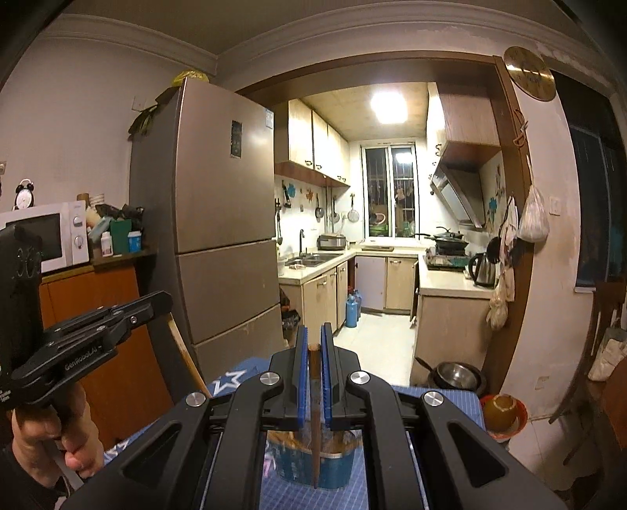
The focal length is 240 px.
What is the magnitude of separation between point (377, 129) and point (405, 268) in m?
1.746

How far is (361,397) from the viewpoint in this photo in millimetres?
74

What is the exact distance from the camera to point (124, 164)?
93.5cm

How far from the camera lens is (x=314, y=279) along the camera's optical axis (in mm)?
1857

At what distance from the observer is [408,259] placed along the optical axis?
2.669 m

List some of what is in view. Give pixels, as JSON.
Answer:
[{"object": "chopstick", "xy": [314, 415]}]

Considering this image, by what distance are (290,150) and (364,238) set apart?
76.83 inches

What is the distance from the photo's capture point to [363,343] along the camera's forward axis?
89.74 inches

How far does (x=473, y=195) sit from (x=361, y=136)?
73.96 inches

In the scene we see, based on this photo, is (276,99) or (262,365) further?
(276,99)

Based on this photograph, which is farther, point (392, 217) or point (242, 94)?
point (392, 217)

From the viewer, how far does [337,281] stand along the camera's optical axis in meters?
2.341

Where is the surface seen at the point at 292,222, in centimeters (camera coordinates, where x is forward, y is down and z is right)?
(260.1, -49.1, -22.1)

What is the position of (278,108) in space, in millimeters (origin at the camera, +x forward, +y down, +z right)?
(1663, -1298, -282)

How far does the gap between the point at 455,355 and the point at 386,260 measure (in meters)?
1.627

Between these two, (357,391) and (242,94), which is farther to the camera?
(242,94)

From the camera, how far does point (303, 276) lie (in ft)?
5.633

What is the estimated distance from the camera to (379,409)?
0.210 ft
